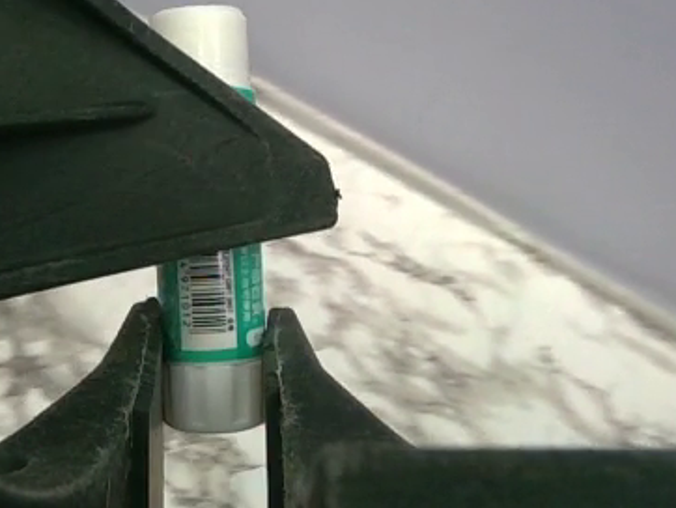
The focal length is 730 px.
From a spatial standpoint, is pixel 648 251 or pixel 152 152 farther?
pixel 648 251

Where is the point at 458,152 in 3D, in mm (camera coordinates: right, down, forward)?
(102, -88, 644)

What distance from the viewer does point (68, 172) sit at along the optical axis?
4.21 inches

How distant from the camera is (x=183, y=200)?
117 mm

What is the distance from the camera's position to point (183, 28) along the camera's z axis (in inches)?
5.06

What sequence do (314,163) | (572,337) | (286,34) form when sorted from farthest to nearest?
(286,34), (572,337), (314,163)

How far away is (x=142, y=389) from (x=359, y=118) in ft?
1.913

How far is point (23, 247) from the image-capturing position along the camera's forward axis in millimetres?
103

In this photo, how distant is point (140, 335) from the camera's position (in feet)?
0.406

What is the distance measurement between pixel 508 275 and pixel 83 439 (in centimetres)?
55.8

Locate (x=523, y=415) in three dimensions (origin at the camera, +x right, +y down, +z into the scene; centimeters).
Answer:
(13.0, 11.4, 53.9)

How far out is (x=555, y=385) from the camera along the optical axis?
562 millimetres

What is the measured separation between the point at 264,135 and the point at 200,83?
0.014 m

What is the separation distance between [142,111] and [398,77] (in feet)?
1.744

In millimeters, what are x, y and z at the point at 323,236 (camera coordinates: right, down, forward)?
(-12, -14, 591)

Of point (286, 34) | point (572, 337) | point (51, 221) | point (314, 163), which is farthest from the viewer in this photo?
point (286, 34)

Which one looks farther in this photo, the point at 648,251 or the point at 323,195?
the point at 648,251

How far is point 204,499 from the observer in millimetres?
446

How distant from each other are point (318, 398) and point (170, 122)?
51mm

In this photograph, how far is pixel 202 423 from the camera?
0.131 m

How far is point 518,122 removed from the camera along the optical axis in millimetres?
598

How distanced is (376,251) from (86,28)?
0.495 metres

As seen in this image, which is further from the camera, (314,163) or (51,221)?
(314,163)
